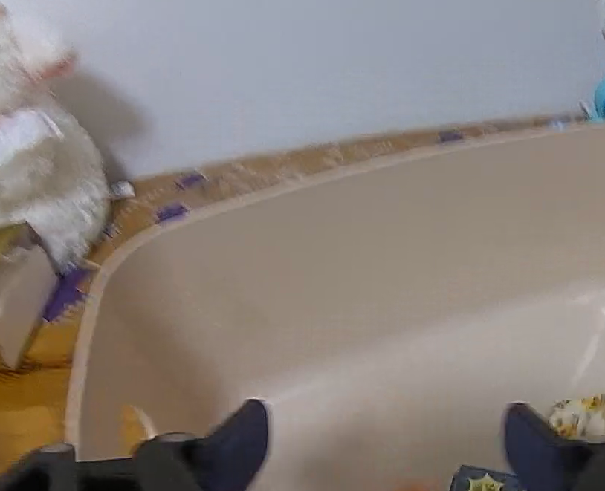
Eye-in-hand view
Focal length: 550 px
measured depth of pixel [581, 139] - 258 mm
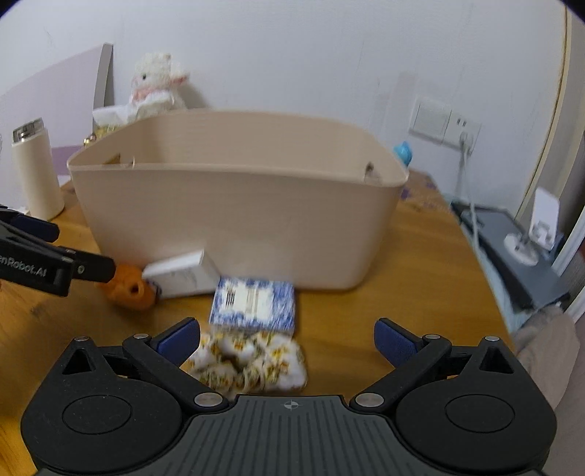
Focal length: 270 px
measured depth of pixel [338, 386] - 179 mm
